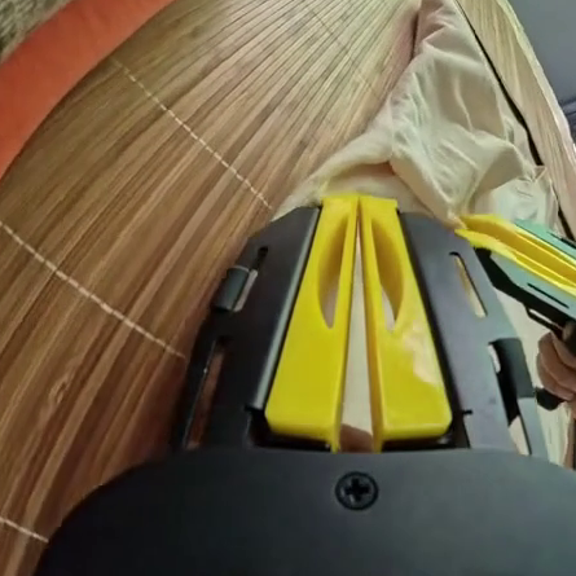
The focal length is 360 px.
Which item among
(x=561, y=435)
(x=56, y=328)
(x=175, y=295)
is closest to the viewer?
(x=56, y=328)

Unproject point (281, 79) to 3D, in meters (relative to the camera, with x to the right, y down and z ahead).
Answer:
(-0.007, -0.111, 0.178)

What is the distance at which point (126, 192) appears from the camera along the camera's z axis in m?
0.124

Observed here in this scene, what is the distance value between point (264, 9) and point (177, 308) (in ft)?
0.571

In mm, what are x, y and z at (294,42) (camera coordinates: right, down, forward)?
(-1, -146, 187)

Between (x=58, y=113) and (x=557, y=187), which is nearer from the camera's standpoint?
(x=58, y=113)

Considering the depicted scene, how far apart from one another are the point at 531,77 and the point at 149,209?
3.979ft

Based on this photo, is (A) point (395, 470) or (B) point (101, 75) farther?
(B) point (101, 75)

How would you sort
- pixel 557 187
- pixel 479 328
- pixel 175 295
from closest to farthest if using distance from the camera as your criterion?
pixel 479 328, pixel 175 295, pixel 557 187

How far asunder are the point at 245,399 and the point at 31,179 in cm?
9.8

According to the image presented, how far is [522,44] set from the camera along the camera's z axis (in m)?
0.865

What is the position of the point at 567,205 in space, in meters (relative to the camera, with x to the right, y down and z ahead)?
(0.728, -0.187, 0.757)

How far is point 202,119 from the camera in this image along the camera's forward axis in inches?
5.75

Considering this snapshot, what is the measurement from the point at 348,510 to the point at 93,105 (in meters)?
0.143

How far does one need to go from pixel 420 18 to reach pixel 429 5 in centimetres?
2.7

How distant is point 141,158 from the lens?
12.8cm

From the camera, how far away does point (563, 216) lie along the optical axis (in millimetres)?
692

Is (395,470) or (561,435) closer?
(395,470)

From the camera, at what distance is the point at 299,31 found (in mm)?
191

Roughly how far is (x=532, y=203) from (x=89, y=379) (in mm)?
590

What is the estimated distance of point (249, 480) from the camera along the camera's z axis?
56 millimetres

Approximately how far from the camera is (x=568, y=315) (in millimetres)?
143

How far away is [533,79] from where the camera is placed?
0.832 metres
